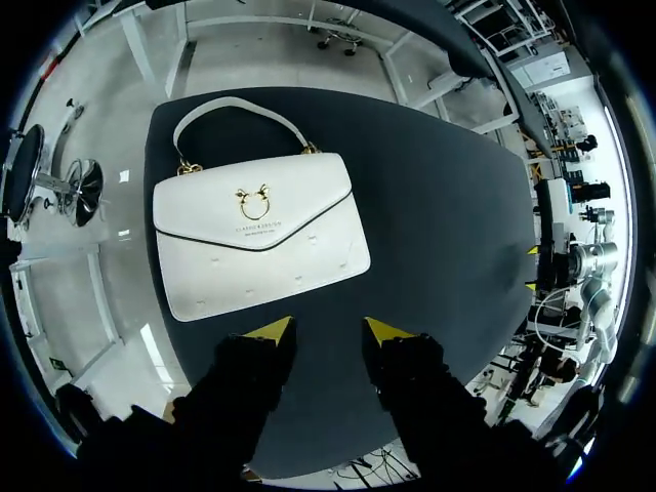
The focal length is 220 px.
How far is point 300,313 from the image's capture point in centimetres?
25.7

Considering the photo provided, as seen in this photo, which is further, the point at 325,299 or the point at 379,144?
the point at 379,144

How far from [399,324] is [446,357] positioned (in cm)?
19.1

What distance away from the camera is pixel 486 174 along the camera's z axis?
16.82 inches

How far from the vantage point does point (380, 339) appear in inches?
3.42

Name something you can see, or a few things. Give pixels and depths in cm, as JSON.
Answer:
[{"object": "handle", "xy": [230, 103], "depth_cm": 20.8}, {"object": "gold clasp", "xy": [251, 201], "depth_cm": 17.4}]

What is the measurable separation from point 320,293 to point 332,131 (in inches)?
8.55

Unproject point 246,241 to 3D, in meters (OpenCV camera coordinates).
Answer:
(-0.066, -0.002, 0.169)

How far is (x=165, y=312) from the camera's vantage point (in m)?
0.195

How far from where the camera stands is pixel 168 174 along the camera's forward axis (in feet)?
0.643

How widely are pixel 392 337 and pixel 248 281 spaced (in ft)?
0.430

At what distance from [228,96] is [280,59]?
4.133 feet

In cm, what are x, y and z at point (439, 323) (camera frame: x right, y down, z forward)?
(21.0, 15.0, 35.0)

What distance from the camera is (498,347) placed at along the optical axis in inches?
19.15

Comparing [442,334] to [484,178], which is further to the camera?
[484,178]

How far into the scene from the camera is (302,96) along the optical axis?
10.04 inches

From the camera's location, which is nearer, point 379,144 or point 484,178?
point 379,144

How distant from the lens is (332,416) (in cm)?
27.3
